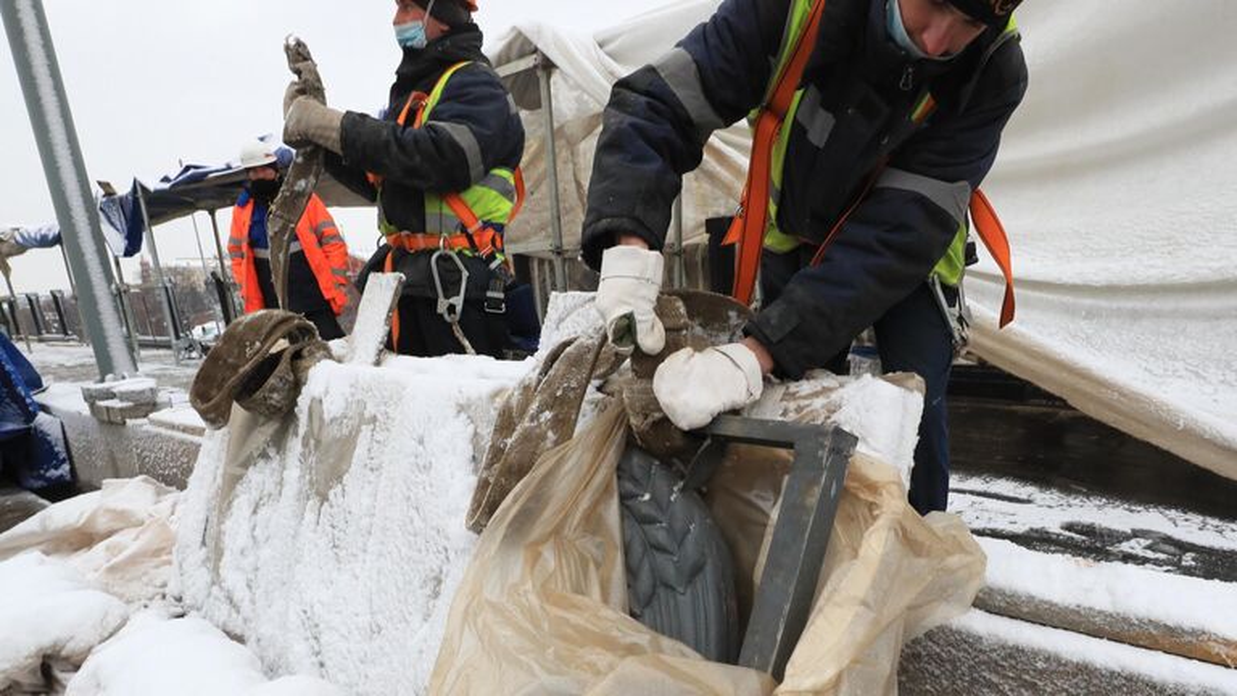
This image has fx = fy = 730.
* **the black trousers at [899, 352] distance from viewpoint:** 1.6 m
* **sensor-to-dirty work glove at [706, 384] distance:** 1.2 m
* **the dirty work glove at [706, 384]–pixel [1117, 198] distance:** 2.1 m
* **the black trousers at [899, 352] ↔ the safety harness at [451, 242] distance:** 1.4 m
